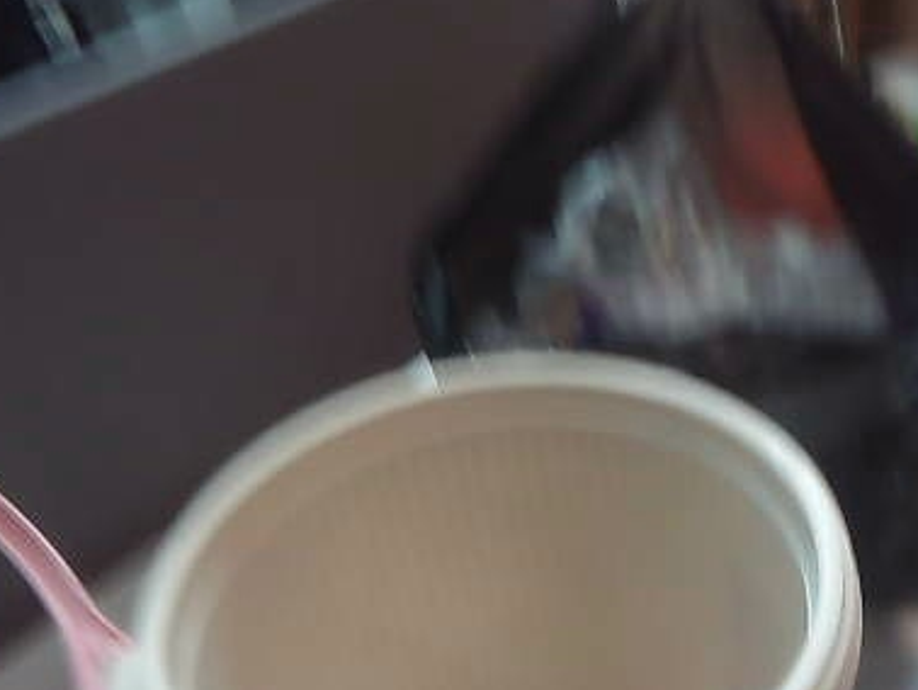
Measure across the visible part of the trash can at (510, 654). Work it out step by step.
Physical span ≈ 23.8 cm
Endpoints: (137, 654), (858, 654)
Span in the image = 858 − 137 = 721 px
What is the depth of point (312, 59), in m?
0.78
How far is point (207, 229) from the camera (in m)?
0.76
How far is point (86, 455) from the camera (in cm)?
73.6
